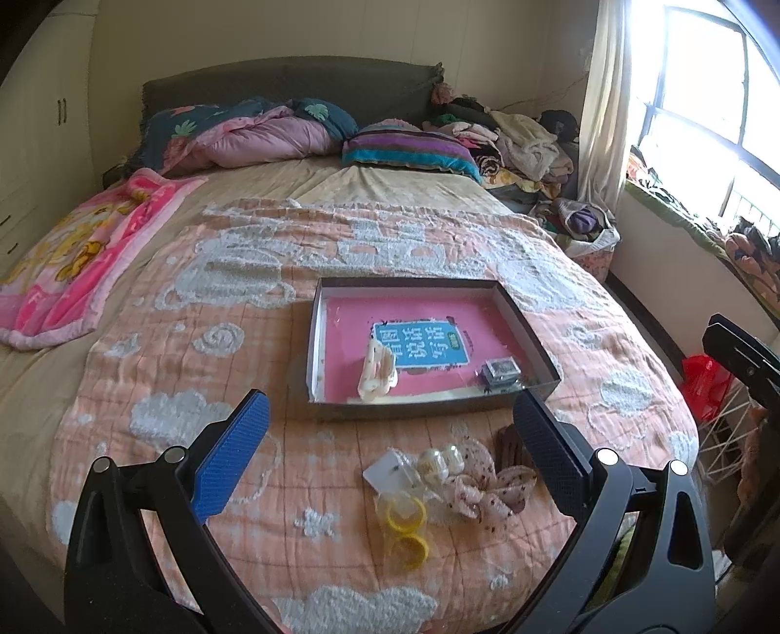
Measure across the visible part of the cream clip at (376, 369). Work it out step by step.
True size ≈ 4.1 cm
Endpoints: (363, 366), (398, 375)
Size in pixels = sqrt((398 - 363)^2 + (375 - 366)^2) = 36 px
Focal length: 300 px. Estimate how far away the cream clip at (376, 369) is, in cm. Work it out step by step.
Distance from the camera = focal length * true size / size in pixels = 300 * 4.1 / 36 = 34.2 cm
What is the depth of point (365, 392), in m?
0.316
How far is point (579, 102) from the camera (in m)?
1.404
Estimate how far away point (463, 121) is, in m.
1.523
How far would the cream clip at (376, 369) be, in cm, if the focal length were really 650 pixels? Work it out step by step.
Distance from the camera = focal length * true size / size in pixels = 650 * 4.1 / 36 = 74.0 cm
